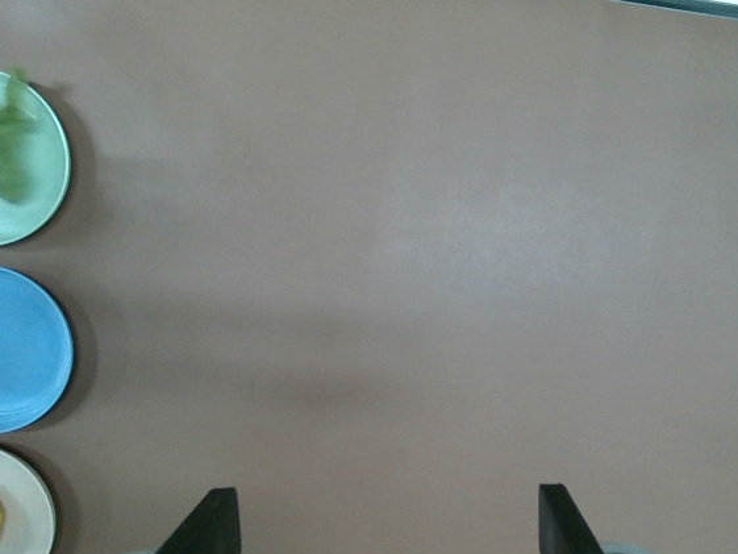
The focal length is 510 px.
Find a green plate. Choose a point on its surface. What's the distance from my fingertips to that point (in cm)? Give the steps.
Where the fingertips would meet: pixel (390, 492), depth ≈ 16.4 cm
Green plate: pixel (45, 148), depth ≈ 58.6 cm
Ahead = object depth - fingertip depth = 58.6 - 16.4 = 42.2 cm
Right of the fingertips ≈ -43.0 cm
Down from the fingertips ≈ -24.5 cm
Distance = √(ahead² + right² + down²) = √(42.2² + (-43.0)² + (-24.5)²) = 65.0 cm
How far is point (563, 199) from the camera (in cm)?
61.3
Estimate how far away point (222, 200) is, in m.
0.607
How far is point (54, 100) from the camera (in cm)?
59.5
